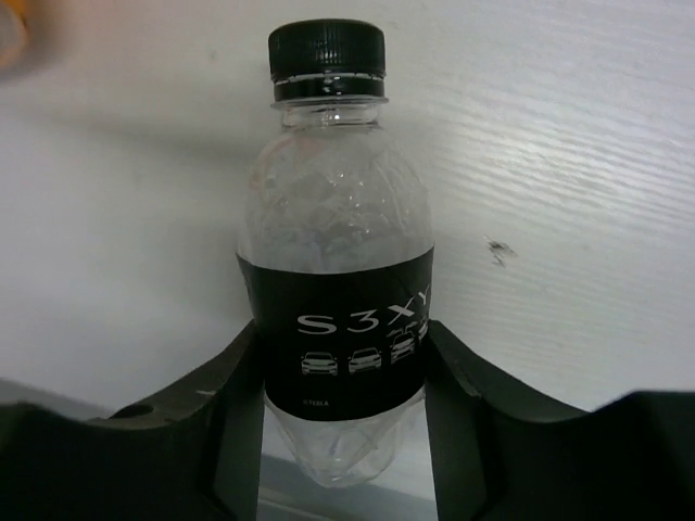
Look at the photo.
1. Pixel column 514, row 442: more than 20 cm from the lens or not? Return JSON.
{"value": false}
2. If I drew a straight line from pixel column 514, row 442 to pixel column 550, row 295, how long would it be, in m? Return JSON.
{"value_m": 0.104}
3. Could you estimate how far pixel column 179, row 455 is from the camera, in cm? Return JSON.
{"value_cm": 7.3}
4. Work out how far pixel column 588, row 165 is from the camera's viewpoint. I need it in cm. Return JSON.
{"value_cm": 15.0}
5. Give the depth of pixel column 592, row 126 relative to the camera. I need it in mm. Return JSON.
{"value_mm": 148}
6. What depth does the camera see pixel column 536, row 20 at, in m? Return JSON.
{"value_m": 0.143}
